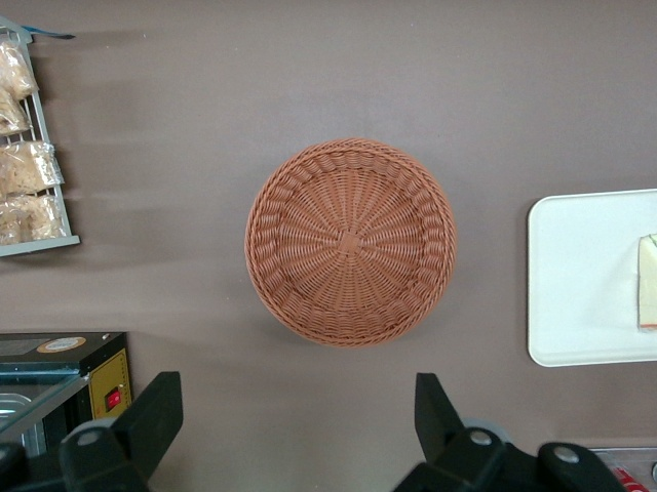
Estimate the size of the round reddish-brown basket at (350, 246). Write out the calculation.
True span ≈ 28.8 cm
Edge pixels: (245, 242), (455, 242)
Span in pixels = 455 - 245 = 210 px
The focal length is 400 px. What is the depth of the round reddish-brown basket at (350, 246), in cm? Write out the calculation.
Depth = focal length · true span / span in pixels = 400 · 28.8 / 210 = 54.9 cm
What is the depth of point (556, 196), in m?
0.58
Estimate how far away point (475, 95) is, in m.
0.57
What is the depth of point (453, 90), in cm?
57.0
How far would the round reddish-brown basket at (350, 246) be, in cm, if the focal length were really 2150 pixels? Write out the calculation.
Depth = focal length · true span / span in pixels = 2150 · 28.8 / 210 = 294.9 cm
